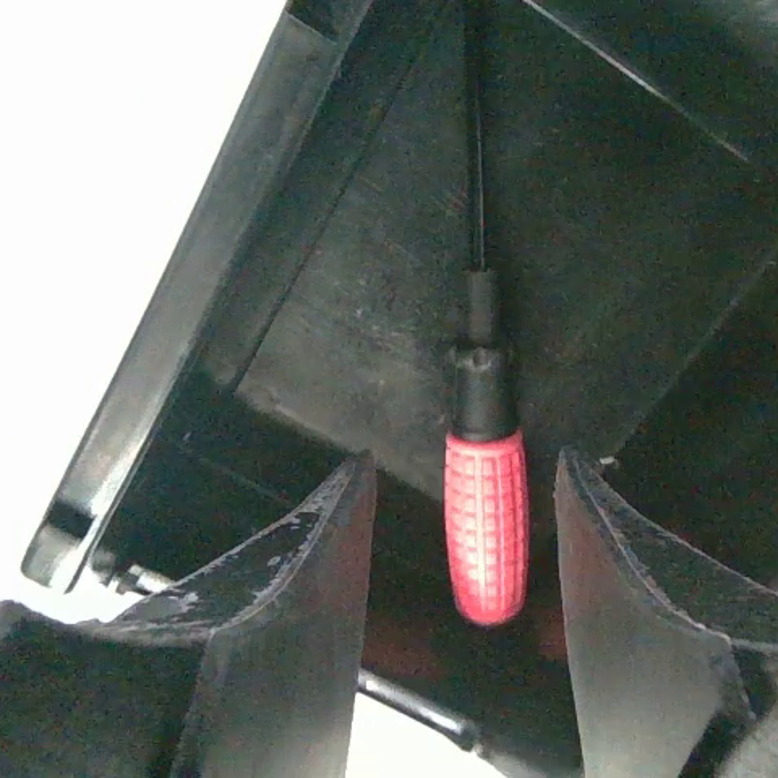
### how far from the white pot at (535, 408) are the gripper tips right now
White pot not visible

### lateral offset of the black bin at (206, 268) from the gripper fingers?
4.4 centimetres to the left

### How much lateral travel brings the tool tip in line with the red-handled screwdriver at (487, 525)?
0.5 centimetres to the right

